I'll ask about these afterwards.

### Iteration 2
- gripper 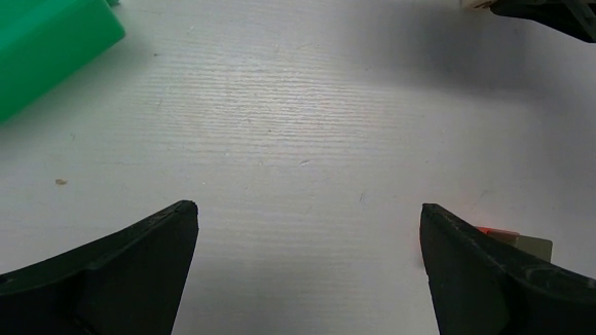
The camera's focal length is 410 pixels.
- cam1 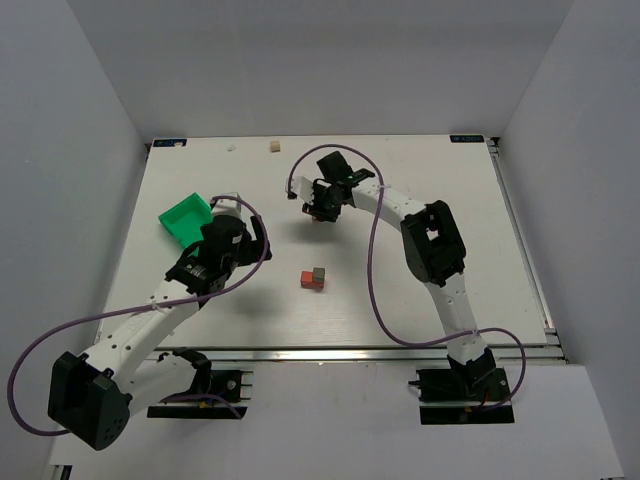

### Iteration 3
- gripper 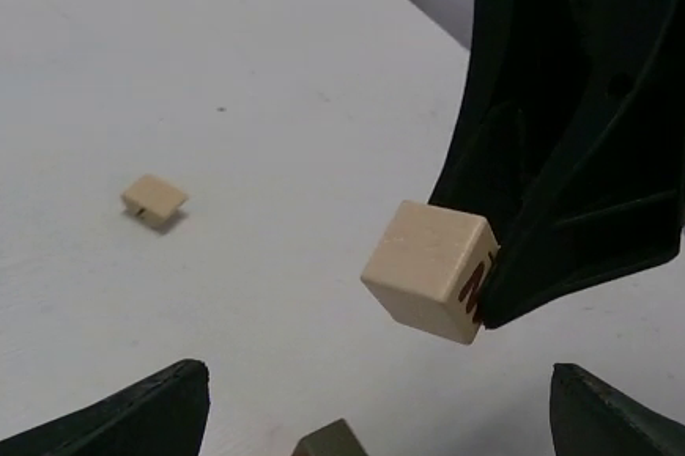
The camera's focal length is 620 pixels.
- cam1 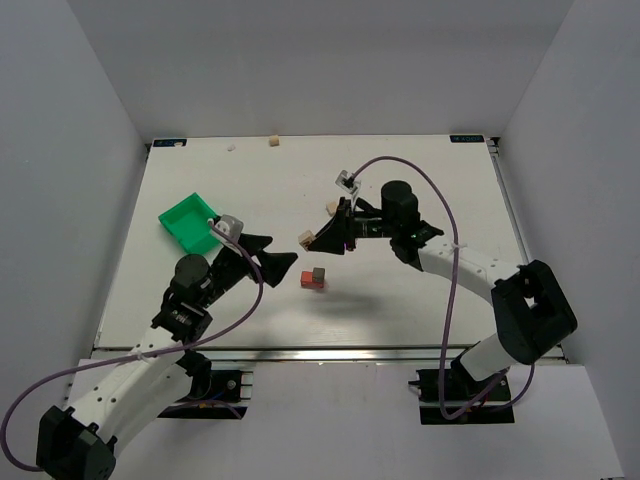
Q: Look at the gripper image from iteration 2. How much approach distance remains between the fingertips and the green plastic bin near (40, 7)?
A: 9.1 centimeters.
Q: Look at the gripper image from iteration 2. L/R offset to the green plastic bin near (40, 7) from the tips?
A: Left 12.5 centimeters.
